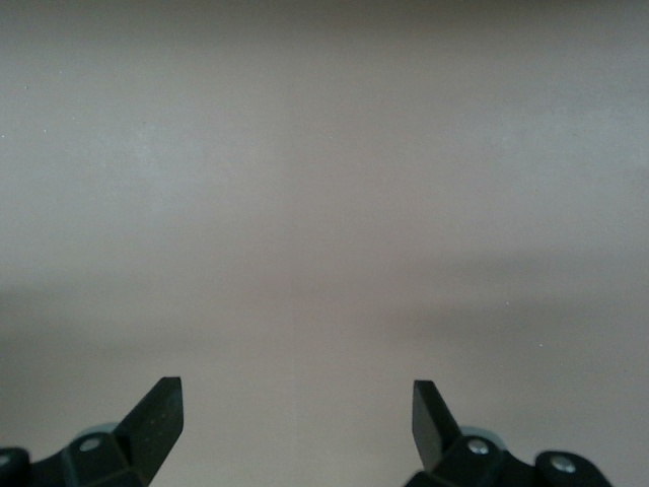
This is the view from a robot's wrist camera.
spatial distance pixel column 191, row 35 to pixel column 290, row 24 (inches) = 5.1
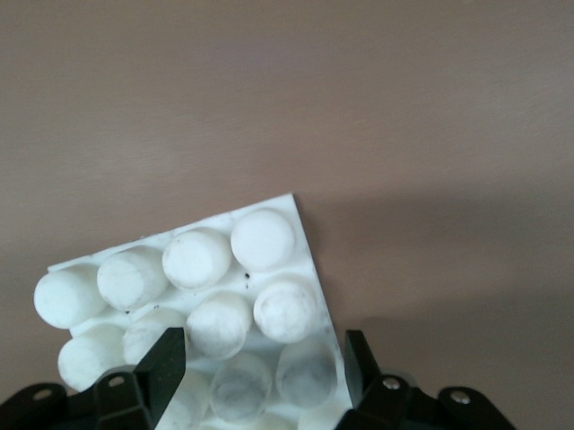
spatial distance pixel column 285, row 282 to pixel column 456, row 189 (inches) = 3.5
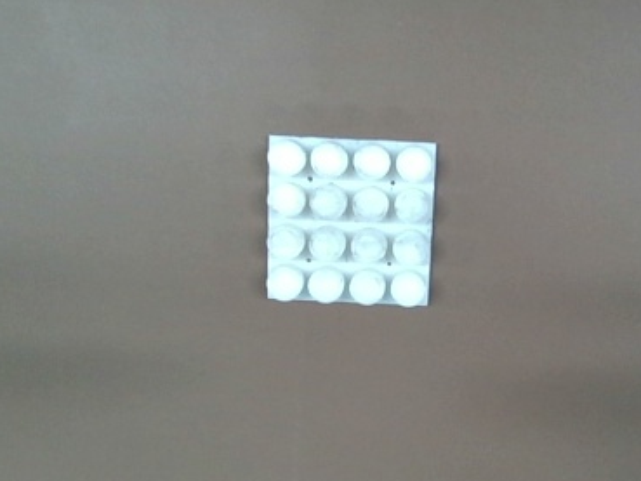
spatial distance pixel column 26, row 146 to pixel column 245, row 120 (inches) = 6.8
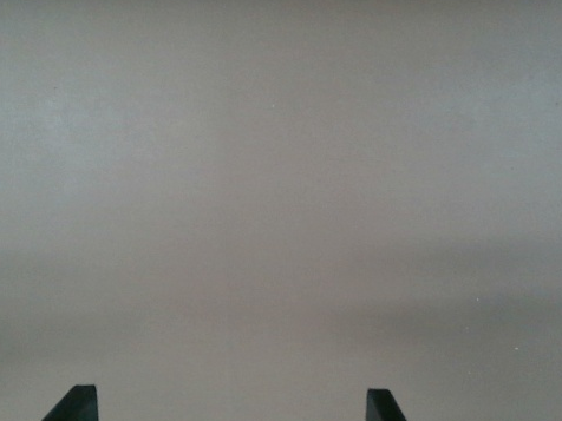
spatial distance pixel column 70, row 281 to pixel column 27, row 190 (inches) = 4.7
